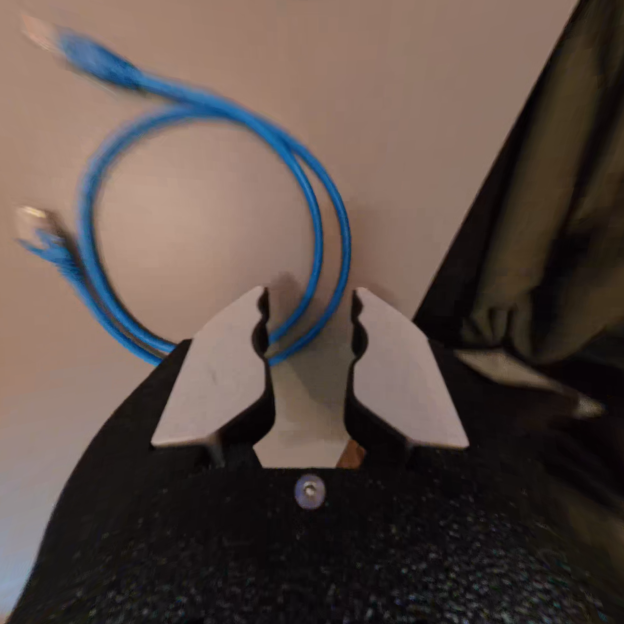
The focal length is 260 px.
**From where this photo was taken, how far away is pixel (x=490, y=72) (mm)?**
Along the camera's viewing axis, pixel (x=490, y=72) is 169mm out.

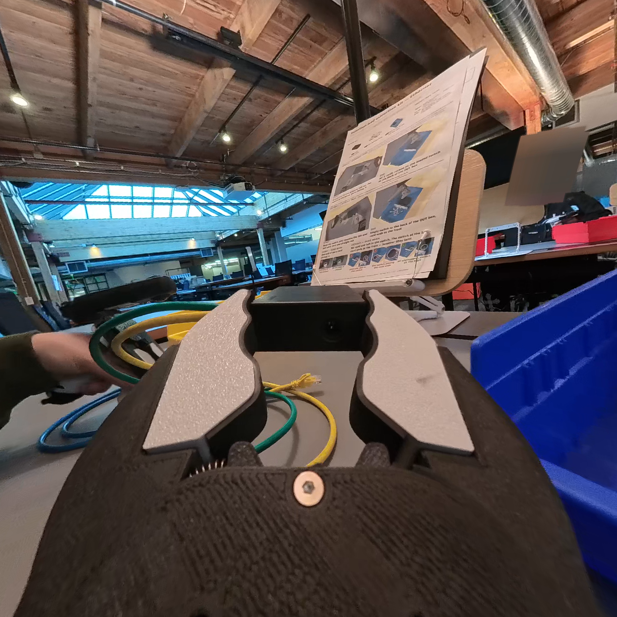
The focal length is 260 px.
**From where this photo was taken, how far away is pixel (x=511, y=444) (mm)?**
Along the camera's viewing axis, pixel (x=511, y=444) is 62mm out.

